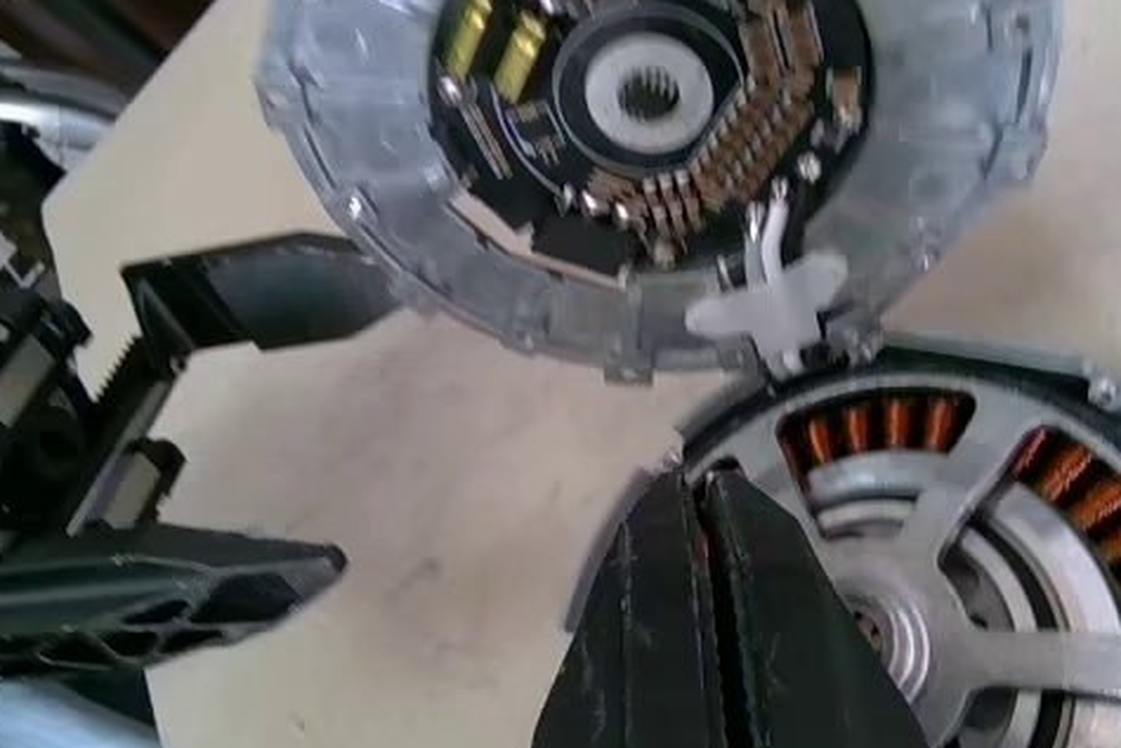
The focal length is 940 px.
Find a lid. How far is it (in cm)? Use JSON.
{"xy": [657, 83], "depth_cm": 10.8}
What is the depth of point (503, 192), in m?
0.117
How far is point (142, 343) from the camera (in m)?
0.197
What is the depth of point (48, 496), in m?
0.171
